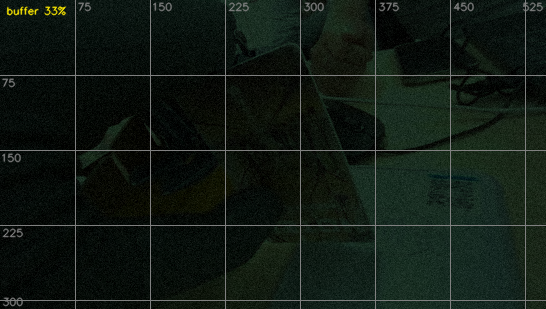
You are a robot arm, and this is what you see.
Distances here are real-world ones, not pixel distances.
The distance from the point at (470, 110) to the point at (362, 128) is 7.0 cm.
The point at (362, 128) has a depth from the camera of 18.9 cm.
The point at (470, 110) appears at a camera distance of 18.0 cm.
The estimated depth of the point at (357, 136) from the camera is 18.6 cm.
